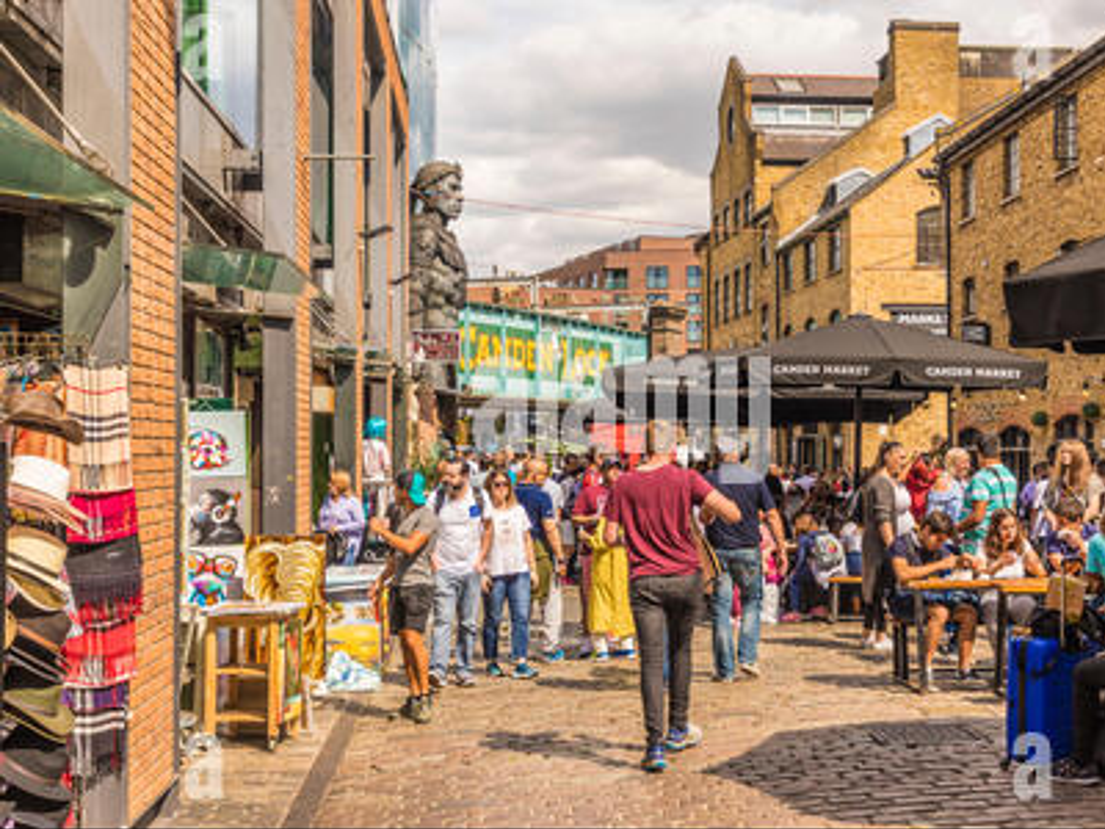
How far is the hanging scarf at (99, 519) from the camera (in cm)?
485.0
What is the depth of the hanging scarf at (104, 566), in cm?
481.2
